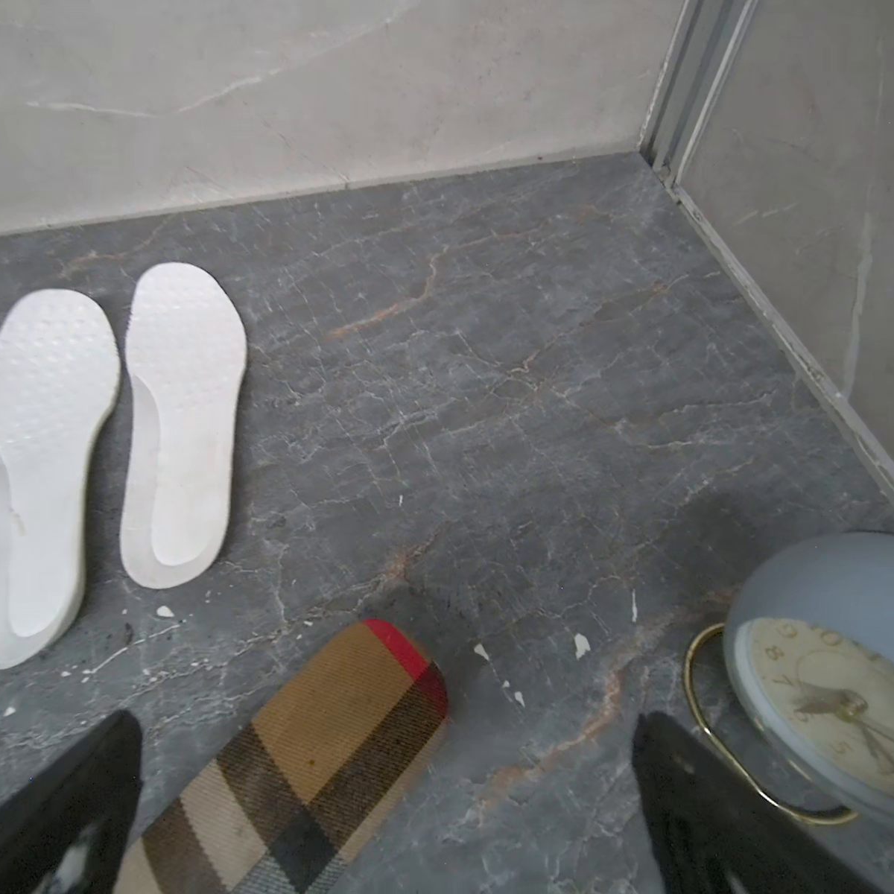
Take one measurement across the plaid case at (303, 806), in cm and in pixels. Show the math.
True size ~ 5.9 cm
Edges: (233, 739), (355, 856)
Size in the image = sqrt((355 - 233)**2 + (856 - 739)**2) = 169 px
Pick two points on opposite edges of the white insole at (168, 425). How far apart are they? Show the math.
True size ~ 6.3 cm
Edges: (132, 425), (233, 427)
Size in the image = sqrt((233 - 132)**2 + (427 - 425)**2) = 101 px
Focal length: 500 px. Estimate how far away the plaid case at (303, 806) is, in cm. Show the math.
Depth = focal length * true size / size in the image = 500 * 5.9 / 169 = 17.5 cm
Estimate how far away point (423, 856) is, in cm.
19.9
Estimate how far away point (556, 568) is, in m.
0.258
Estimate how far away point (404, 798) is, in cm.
21.0
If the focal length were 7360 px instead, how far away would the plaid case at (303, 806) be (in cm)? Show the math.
Depth = focal length * true size / size in the image = 7360 * 5.9 / 169 = 256.9 cm
